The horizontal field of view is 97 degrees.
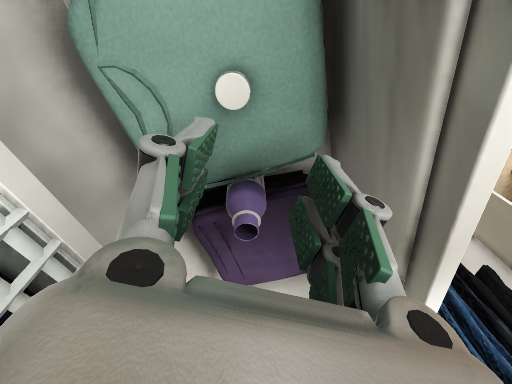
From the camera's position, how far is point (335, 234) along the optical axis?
10.1 centimetres

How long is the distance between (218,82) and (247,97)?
3.0 cm

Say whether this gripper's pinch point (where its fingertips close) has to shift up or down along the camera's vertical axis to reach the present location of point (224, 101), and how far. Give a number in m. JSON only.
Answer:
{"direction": "up", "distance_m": 0.086}

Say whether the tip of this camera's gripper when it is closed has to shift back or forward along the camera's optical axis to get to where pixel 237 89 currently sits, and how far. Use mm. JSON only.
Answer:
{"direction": "forward", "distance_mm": 87}

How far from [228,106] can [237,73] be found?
31 mm

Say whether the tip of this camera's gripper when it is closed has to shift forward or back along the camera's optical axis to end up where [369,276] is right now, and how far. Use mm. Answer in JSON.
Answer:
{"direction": "back", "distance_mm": 66}

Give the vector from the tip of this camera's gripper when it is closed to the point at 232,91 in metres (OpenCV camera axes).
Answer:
(-0.023, -0.094, 0.088)

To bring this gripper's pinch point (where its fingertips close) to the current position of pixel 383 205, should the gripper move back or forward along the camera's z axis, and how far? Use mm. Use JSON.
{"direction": "back", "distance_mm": 37}

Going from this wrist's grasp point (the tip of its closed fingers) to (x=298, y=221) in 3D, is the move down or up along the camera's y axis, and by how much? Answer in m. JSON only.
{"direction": "down", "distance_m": 0.020}

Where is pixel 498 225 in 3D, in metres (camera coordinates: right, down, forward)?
(1.302, 0.180, 1.219)

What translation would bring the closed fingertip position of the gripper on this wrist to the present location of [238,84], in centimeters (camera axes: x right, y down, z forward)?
(-1.7, -9.9, 8.5)

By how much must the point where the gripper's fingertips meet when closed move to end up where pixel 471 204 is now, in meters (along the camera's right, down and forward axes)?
(0.126, 0.010, 0.004)

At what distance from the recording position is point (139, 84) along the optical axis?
225mm

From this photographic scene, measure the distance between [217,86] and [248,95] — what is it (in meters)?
0.030

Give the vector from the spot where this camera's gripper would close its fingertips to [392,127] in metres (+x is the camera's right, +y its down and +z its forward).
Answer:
(0.102, -0.046, 0.041)

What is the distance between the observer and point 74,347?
0.98 inches

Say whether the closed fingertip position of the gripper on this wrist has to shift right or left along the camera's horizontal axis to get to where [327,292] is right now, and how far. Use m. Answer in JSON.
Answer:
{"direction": "right", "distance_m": 0.027}

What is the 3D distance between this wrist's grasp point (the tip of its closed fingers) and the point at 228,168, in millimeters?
161

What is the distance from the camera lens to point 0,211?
11.6 centimetres

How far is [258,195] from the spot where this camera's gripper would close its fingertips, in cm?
14.7
